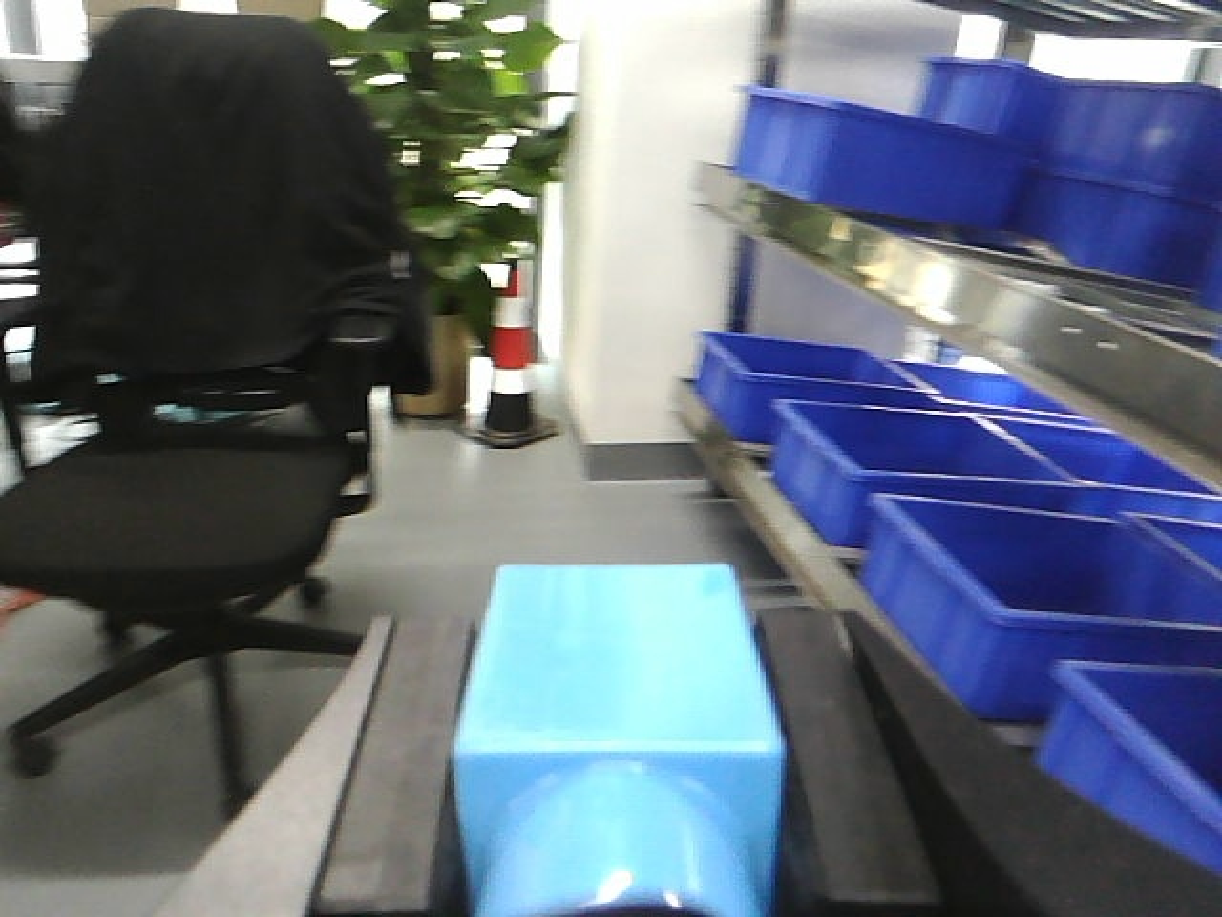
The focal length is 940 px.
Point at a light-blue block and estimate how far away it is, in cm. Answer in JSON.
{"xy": [621, 746], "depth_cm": 8.8}
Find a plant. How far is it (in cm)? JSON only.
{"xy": [440, 71], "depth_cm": 243.6}
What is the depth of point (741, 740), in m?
0.09
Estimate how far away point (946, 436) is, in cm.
186.8
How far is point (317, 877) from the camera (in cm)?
7.6
